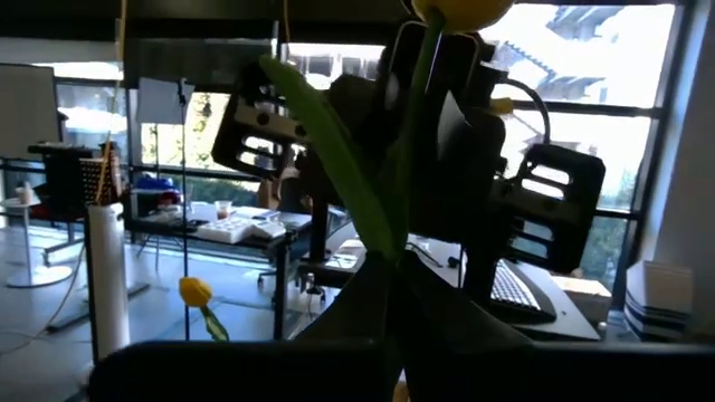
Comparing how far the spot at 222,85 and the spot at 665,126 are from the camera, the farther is the spot at 222,85.
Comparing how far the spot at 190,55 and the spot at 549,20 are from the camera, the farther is the spot at 190,55.
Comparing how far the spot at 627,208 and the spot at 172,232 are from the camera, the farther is the spot at 627,208.
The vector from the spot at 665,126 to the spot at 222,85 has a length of 12 feet.
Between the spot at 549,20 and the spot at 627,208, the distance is 5 feet.
